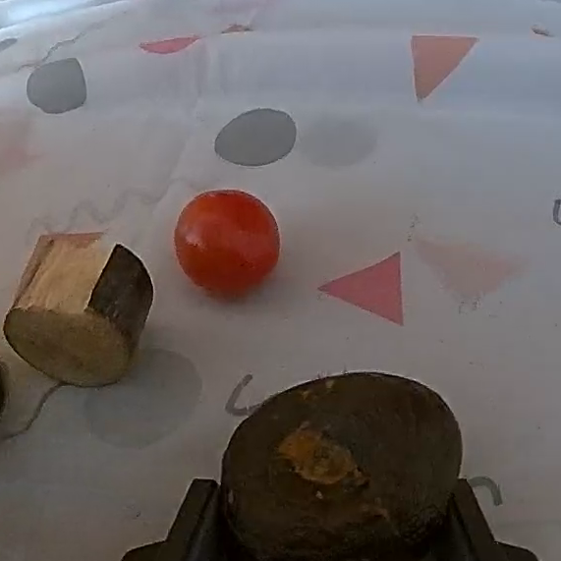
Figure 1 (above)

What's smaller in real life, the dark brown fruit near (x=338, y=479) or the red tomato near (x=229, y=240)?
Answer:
The red tomato.
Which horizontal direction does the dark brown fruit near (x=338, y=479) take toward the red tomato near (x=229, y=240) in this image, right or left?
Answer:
Left.
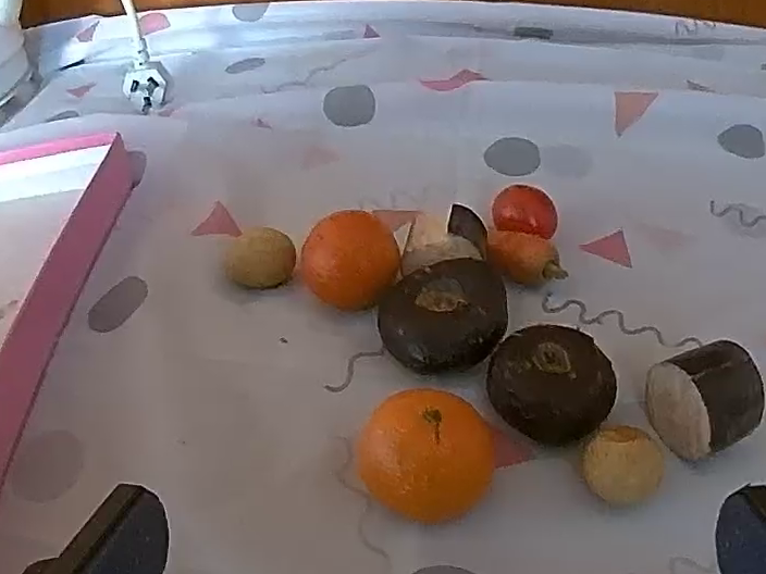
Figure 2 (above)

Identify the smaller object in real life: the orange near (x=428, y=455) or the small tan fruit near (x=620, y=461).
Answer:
The small tan fruit.
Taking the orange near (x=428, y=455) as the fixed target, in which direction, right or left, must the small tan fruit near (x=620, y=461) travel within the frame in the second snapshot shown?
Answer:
Left.
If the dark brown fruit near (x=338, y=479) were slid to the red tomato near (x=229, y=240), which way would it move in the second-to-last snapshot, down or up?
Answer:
Up.
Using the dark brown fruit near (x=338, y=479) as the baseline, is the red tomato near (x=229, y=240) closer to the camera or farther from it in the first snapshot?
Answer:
Farther.
